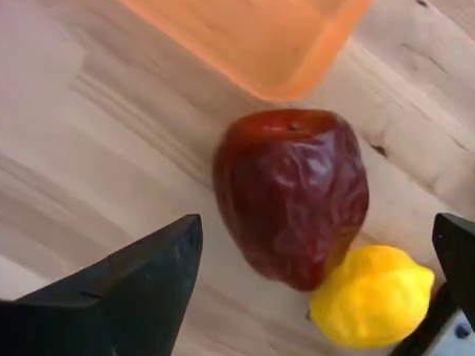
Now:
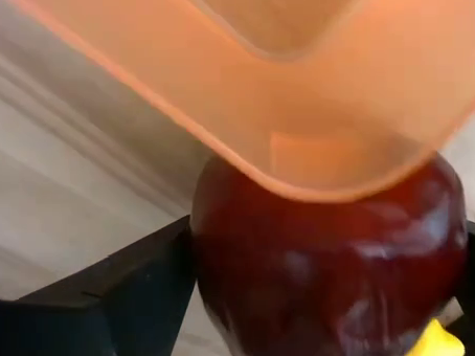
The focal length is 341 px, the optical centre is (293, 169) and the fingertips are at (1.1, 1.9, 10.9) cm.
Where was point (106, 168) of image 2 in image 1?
[173, 158]
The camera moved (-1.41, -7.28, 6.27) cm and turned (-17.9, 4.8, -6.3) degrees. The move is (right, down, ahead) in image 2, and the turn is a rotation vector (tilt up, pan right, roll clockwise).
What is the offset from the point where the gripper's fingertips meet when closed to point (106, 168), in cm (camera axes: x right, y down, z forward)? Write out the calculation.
In image 1: (173, 158)
Lens distortion: small
Corrected for the turn = (173, 158) rotated by (17.9, -4.8, 6.3) degrees = (138, 28)
Parallax in y = 28 − 168 = -140 px
Pixels from centre = 28 − 169 = -141 px
Depth = (focal length × move down − pixels from centre × move ahead) / parallax = (341 × (-7.28) − (-141) × 6.27) / (-140) = (-2482.48 − (-884.07)) / (-140) = -1598.41 / (-140) = 11.4 cm
Right of the camera = (x − centre x) × depth / focal length = (106 − 293) × 11.4 / 341 = -6.3 cm
Down from the camera = (y − centre y) × depth / focal length = (168 − 169) × 11.4 / 341 = 0.0 cm
Offset = (right, down, depth) − fingertips = (-6.3, 0.0, 11.4) − (1.1, 1.9, 10.9) = (-7.4, -1.9, 0.5) cm
Between the fingers? no
